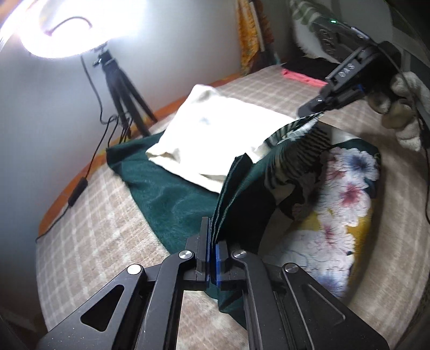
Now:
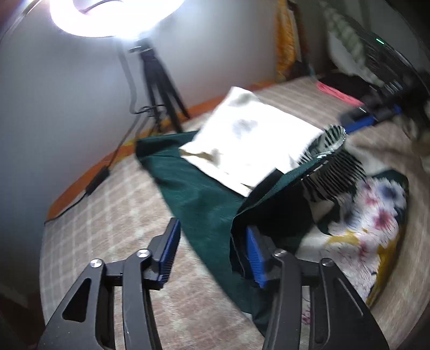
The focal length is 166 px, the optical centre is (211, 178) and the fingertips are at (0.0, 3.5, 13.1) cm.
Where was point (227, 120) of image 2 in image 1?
[189, 118]
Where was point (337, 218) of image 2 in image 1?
[301, 199]
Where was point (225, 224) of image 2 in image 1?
[187, 216]
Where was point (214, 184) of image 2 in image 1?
[177, 179]
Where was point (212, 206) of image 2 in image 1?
[174, 201]
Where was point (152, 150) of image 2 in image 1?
[121, 157]
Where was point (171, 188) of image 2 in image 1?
[140, 189]
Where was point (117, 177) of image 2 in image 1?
[94, 186]
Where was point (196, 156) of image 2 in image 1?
[161, 156]
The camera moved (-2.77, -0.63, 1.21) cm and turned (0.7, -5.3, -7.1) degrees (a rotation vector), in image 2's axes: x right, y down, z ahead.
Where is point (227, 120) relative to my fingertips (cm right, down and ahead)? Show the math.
In image 1: (189, 118)
Lens distortion: too large to triangulate
Estimated depth: about 27.9 cm
Right of the camera: about 2.8 cm
Down from the camera: about -10.0 cm
From the fingertips = (right, down, depth) - fingertips = (2.8, -10.0, 27.9) - (0.0, 3.5, 13.1) = (2.8, -13.5, 14.8) cm
Between the fingers? no
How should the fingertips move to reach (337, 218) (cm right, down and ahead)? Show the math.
In image 1: (301, 199)
Lens distortion: too large to triangulate
Estimated depth: about 12.3 cm
Right of the camera: about 12.2 cm
Down from the camera: about 3.9 cm
From the fingertips = (right, down, depth) - fingertips = (12.2, 3.9, 12.3) - (0.0, 3.5, 13.1) = (12.2, 0.4, -0.8) cm
Between the fingers? no
